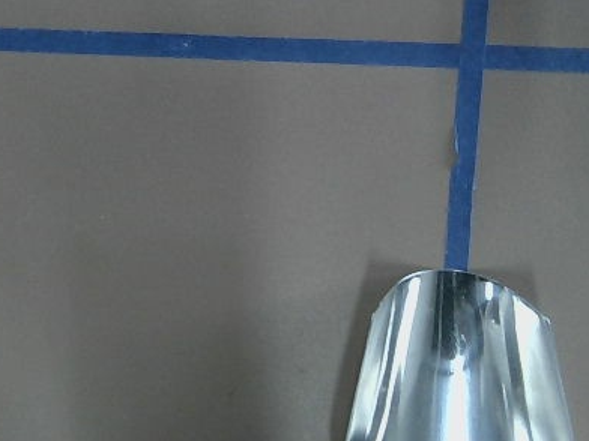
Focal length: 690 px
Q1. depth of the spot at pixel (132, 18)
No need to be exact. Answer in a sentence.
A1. The depth is 29 cm.

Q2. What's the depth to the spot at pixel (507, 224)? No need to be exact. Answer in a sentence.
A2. I'd estimate 29 cm.

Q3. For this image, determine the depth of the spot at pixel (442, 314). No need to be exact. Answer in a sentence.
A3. I'd estimate 29 cm.

